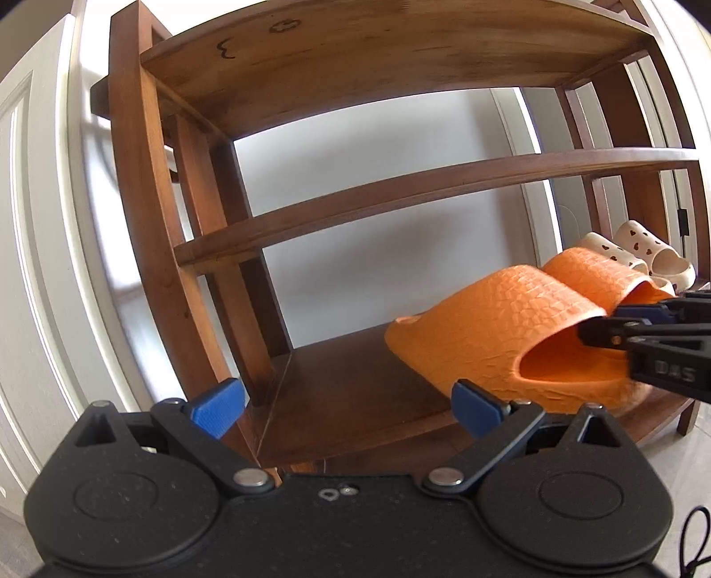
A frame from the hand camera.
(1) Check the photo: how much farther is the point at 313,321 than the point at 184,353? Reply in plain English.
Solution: The depth of the point at 313,321 exceeds that of the point at 184,353 by 390 mm.
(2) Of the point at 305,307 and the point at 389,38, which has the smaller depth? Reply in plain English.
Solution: In the comparison between the point at 305,307 and the point at 389,38, the closer to the camera is the point at 389,38.
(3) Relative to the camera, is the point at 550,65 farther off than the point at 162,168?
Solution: Yes.
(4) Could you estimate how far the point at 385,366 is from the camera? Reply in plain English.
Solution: The point at 385,366 lies at roughly 371 mm from the camera.
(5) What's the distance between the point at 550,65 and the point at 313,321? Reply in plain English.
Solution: The vector from the point at 550,65 to the point at 313,321 has a length of 620 mm.
